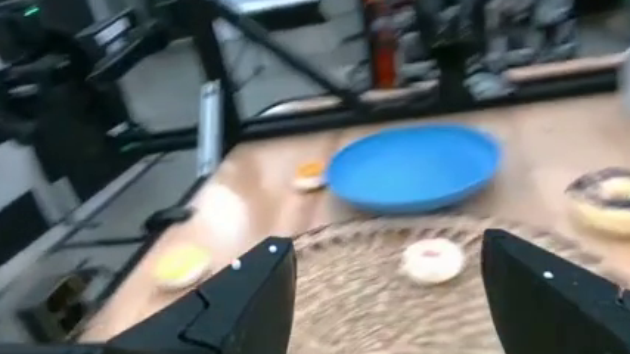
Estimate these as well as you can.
The separation between the fingertips and the small yellow donut seen at (183,266) measures 0.380 meters.
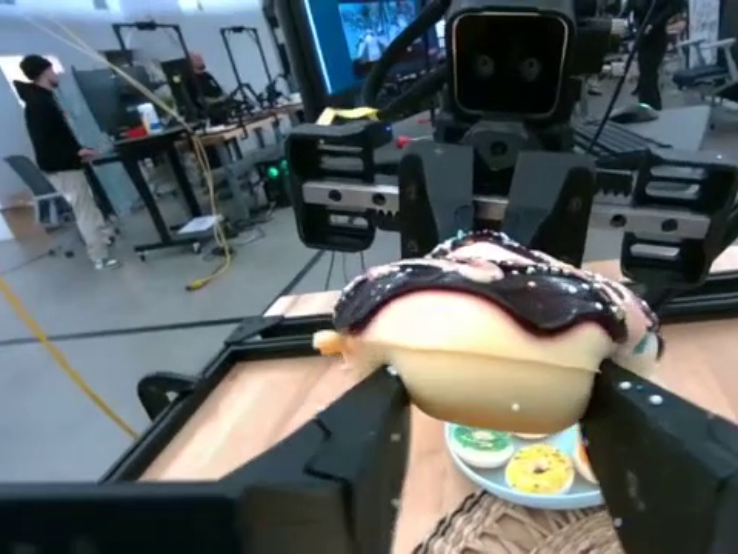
The separation between the fingertips and the yellow donut seen at (540,471) measures 0.273 meters.
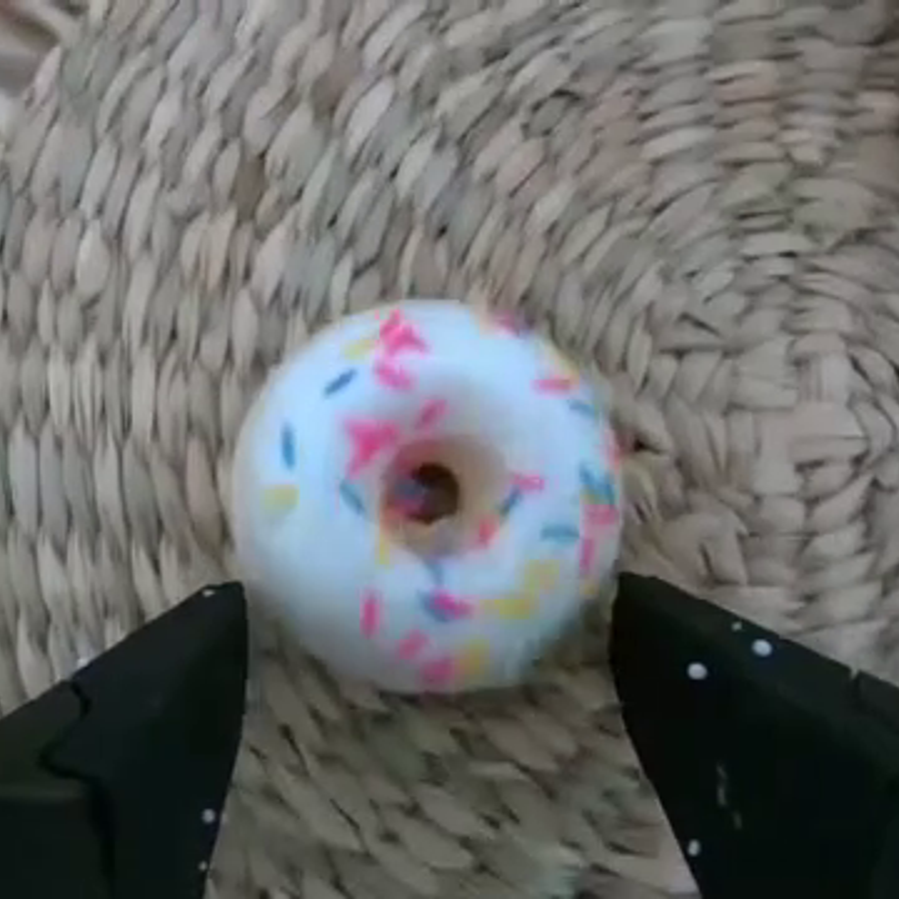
The separation between the fingertips and the small white donut seen at (425,525) measures 0.018 meters.
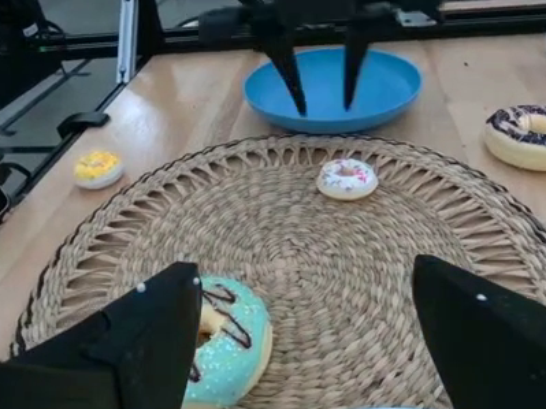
The separation between the fingertips and the small pale donut seen at (348,181) measures 0.250 meters.
